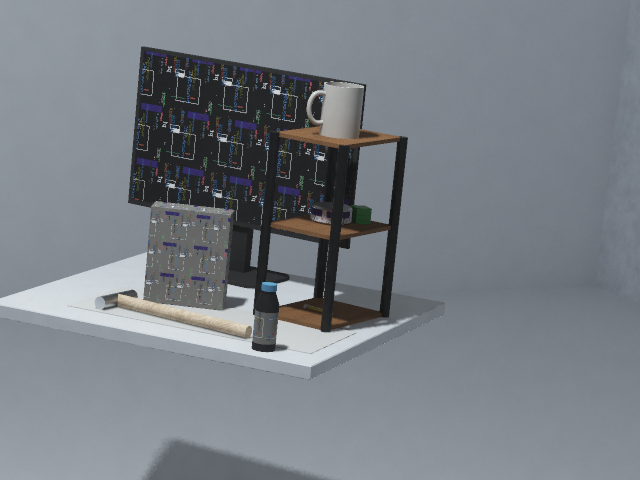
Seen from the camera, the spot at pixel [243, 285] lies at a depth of 5.2 m.
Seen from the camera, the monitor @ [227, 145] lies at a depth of 5.3 m.
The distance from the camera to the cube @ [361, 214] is 5.0 m.
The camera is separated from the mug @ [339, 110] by 4.9 m.
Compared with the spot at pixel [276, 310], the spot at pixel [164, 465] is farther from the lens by 1.6 m.
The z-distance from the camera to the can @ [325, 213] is 5.0 m.
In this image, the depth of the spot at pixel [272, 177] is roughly 4.9 m.
